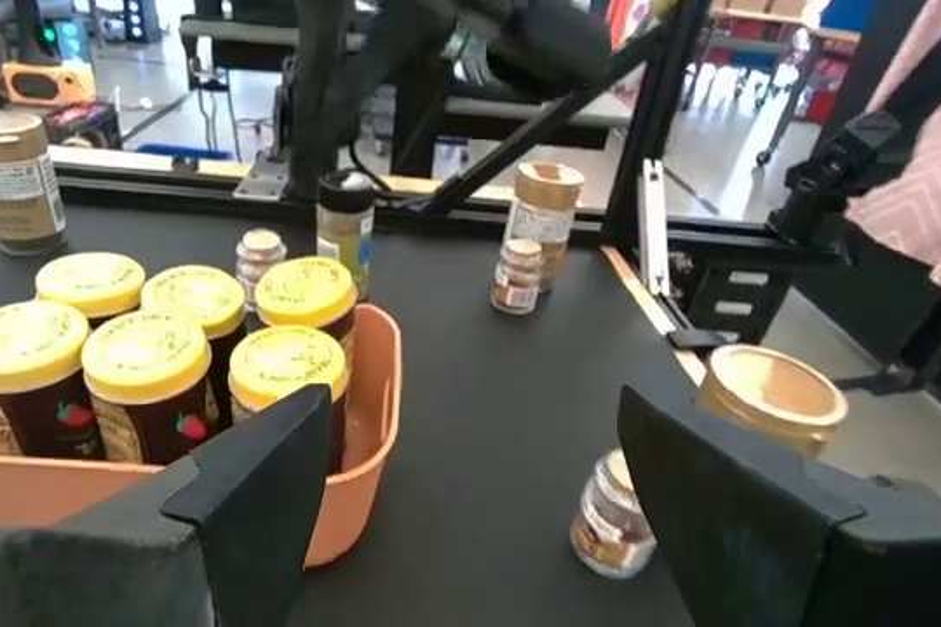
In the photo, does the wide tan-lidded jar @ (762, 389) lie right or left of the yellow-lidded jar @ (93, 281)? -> right
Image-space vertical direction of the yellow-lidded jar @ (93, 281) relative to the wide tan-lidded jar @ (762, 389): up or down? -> up
